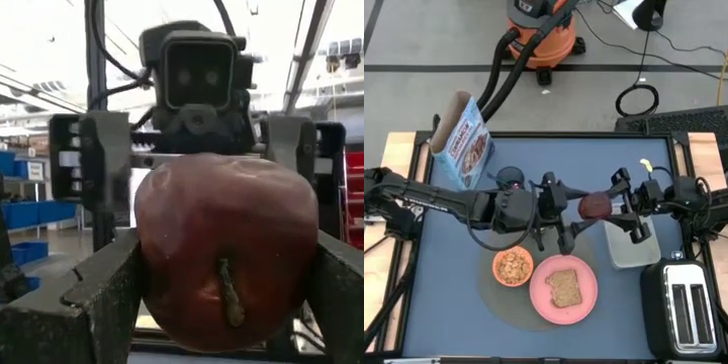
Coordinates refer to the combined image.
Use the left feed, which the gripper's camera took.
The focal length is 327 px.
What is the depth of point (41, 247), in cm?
428.1
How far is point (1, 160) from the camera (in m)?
3.469
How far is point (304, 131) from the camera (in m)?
0.178
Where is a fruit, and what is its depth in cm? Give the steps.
Pixel: (224, 249)
Edges: (141, 252), (315, 252)
Size in pixels = 315 − 141 = 174 px
Real size ≈ 4.8 cm
Depth = focal length × real size / size in pixels = 327 × 4.8 / 174 = 9.0 cm
